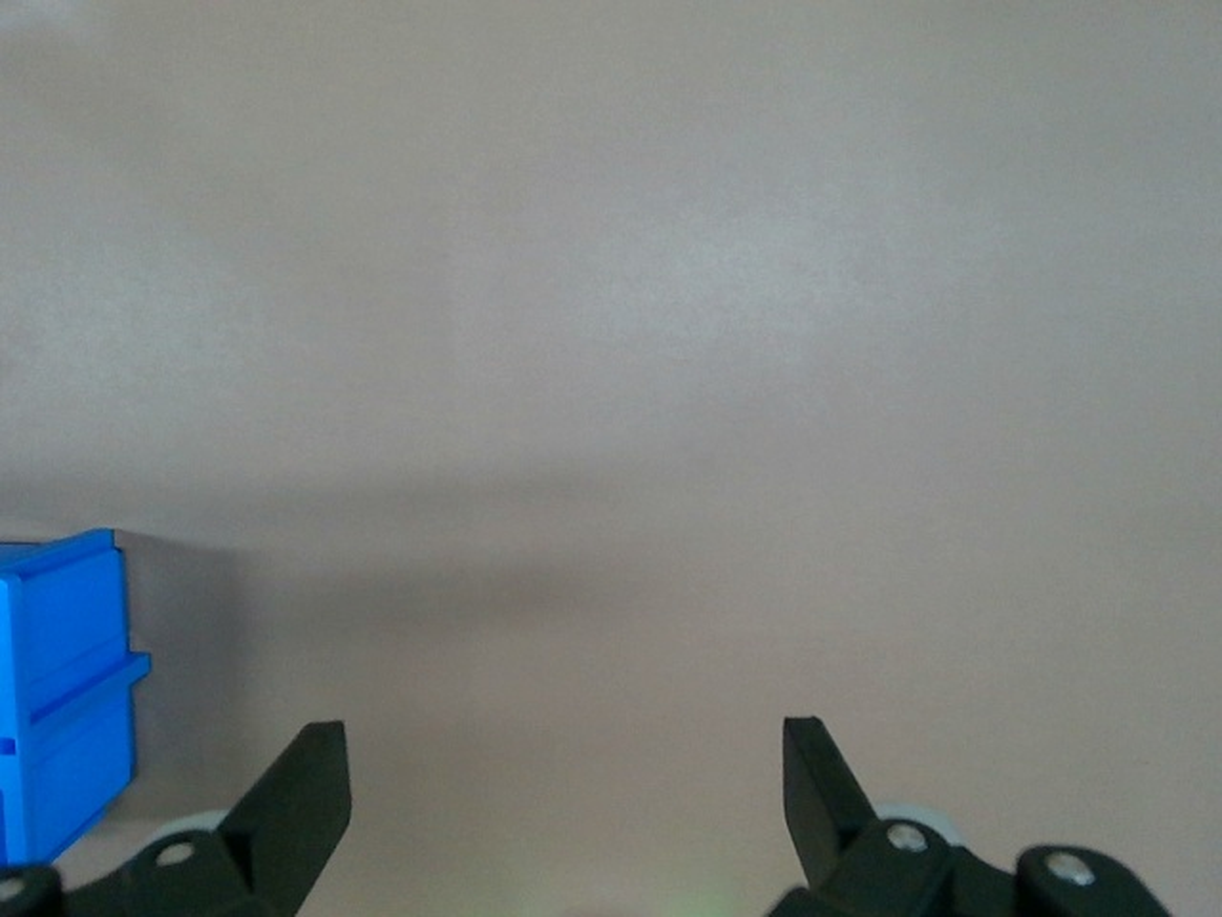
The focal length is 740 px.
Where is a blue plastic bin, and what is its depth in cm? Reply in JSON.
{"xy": [69, 669], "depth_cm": 58.5}
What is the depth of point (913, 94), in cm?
60.1
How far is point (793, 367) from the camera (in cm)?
63.3
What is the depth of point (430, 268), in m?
0.62
